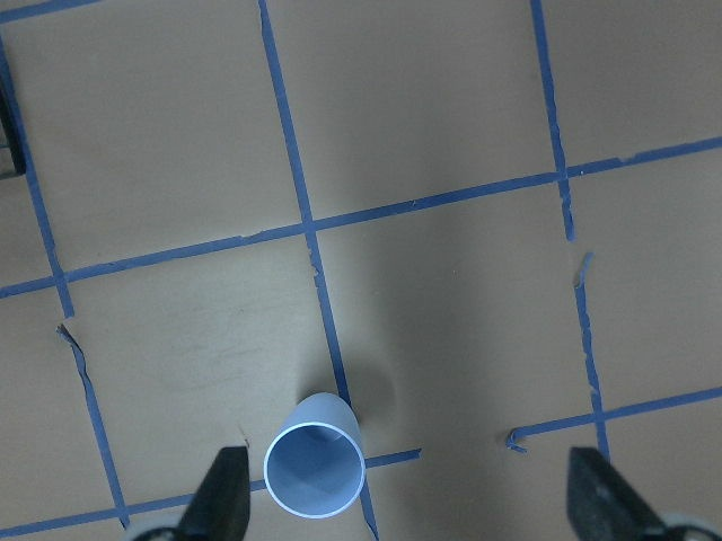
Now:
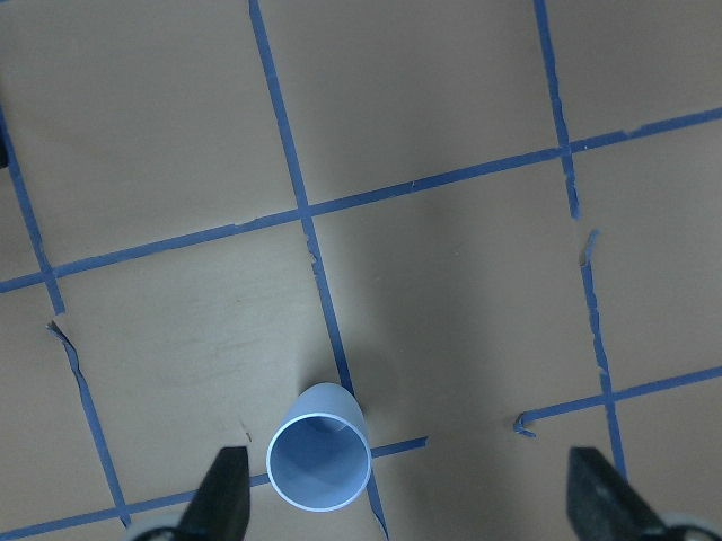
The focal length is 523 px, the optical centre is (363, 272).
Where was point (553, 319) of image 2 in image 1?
[546, 338]
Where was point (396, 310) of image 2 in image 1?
[394, 324]
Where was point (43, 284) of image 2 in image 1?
[54, 288]
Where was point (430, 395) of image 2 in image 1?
[425, 407]
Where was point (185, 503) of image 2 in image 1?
[184, 505]
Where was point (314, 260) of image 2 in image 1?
[316, 273]
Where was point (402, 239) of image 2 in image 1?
[402, 255]
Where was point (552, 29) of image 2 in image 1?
[552, 59]
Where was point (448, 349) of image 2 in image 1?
[444, 364]
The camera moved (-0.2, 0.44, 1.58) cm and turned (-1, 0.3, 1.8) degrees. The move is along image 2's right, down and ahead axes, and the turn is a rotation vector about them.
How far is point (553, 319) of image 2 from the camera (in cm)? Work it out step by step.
In image 1: (546, 338)
Lens distortion: small
Without the rotation = (546, 338) rotated by (1, -0.3, -1.8) degrees = (544, 323)
Shift in x = 544 - 553 = -9 px, too small to triangulate
Estimated depth: about 48.9 cm
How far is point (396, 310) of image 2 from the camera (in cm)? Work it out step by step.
In image 1: (394, 324)
Lens distortion: small
Without the rotation = (394, 324) rotated by (1, -0.3, -1.8) degrees = (393, 314)
Shift in y = 314 - 310 = 4 px, too small to triangulate
Estimated depth: about 48.6 cm
